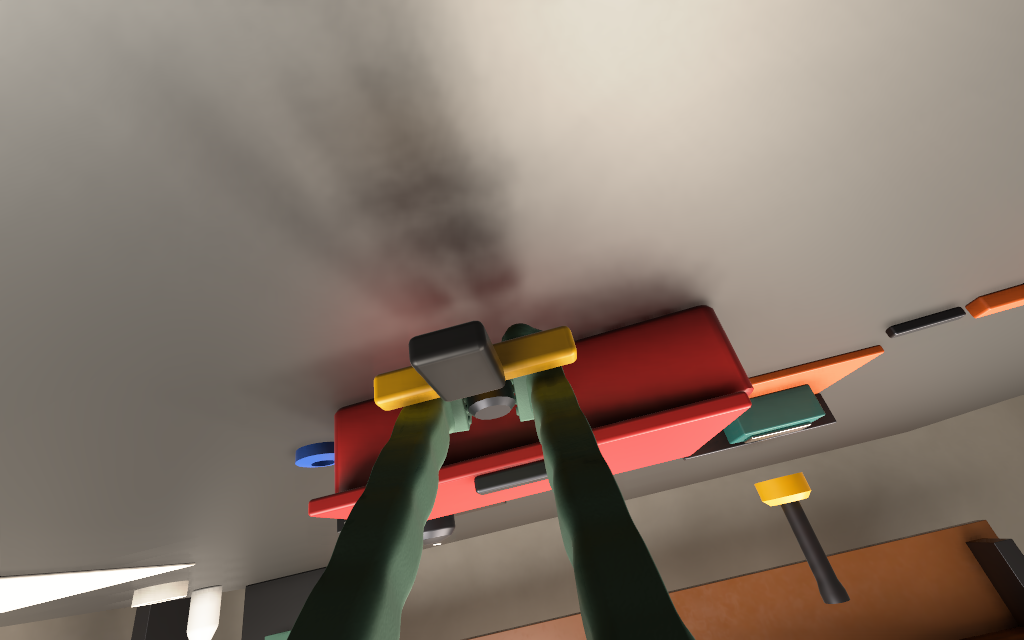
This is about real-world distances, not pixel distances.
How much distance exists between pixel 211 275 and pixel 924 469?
2.802 m

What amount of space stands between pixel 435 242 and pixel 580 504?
0.093 metres

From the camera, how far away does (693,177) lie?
5.41 inches

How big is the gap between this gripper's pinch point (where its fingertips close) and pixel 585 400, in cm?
6.5

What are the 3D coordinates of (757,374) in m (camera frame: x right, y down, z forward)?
(0.221, 0.049, 0.381)

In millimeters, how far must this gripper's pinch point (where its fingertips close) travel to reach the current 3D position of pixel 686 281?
100

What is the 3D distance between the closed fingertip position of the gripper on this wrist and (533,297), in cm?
3.3

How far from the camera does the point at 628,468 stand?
0.959ft

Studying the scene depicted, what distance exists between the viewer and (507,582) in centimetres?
202.4

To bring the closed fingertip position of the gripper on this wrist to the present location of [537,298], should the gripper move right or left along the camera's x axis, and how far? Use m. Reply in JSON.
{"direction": "right", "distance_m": 0.019}

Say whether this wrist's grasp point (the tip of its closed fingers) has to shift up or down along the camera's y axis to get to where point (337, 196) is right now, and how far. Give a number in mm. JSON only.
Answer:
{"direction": "up", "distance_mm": 50}

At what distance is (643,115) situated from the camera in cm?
11.2

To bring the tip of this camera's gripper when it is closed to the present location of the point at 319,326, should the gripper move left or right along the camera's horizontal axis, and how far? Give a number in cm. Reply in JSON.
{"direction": "left", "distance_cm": 6.8}

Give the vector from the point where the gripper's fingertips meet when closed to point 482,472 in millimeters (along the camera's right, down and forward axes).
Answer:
(-5, 54, 23)

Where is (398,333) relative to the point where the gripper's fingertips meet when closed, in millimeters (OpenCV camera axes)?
(-41, -11, 12)

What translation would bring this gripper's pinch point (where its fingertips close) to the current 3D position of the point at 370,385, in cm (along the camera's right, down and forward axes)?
(-6.7, 1.9, 5.4)

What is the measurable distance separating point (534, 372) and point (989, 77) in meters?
0.162

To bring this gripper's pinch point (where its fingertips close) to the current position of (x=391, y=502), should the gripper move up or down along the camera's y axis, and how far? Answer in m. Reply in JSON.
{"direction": "down", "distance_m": 0.021}

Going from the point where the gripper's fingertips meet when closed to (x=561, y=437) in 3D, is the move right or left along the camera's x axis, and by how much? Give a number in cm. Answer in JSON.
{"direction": "right", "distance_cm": 2.0}

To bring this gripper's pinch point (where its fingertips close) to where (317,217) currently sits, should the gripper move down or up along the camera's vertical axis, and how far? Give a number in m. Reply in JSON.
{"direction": "up", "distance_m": 0.045}
